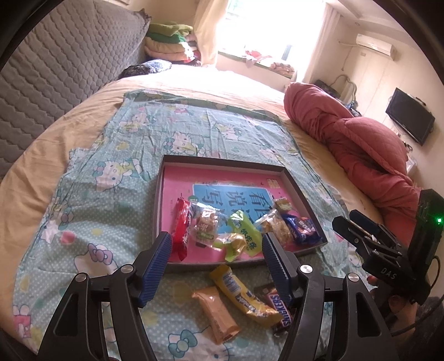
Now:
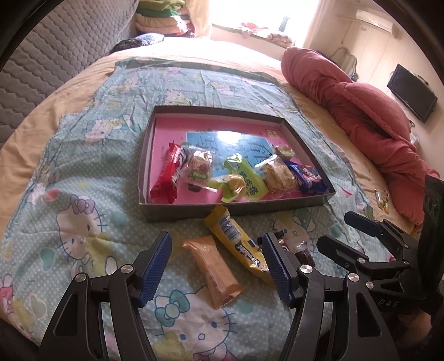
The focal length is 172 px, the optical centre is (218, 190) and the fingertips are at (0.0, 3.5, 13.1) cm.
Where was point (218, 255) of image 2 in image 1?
[221, 303]
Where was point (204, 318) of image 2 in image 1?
[208, 351]
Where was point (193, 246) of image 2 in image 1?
[201, 297]
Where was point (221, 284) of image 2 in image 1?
[223, 326]
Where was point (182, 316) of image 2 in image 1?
[190, 349]
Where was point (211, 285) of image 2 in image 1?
[214, 327]
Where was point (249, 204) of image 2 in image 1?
[249, 262]
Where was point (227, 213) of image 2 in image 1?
[230, 270]
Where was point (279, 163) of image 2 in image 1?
[277, 219]
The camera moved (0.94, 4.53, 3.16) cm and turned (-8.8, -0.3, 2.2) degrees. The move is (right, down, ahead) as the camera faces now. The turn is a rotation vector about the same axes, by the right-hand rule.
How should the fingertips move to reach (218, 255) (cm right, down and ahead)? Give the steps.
Same point in image 1: (221, 303)
Lens distortion: too large to triangulate
Depth ≈ 17.0 cm
Right of the camera ≈ 0.0 cm
Down from the camera ≈ 6.7 cm
From the fingertips = (right, down, depth) - fingertips = (0.0, 6.7, 17.0) - (0.0, 3.5, 13.1) = (0.0, 3.2, 3.9) cm
Between the fingers? no
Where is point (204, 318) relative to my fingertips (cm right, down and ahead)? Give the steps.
Same point in image 1: (208, 351)
Lens distortion: too large to triangulate
Depth ≈ 13.3 cm
Right of the camera ≈ -1.4 cm
Down from the camera ≈ 12.5 cm
From the fingertips = (right, down, depth) - fingertips = (-1.4, 12.5, 13.3) - (0.0, 3.5, 13.1) = (-1.4, 9.0, 0.2) cm
Between the fingers? no
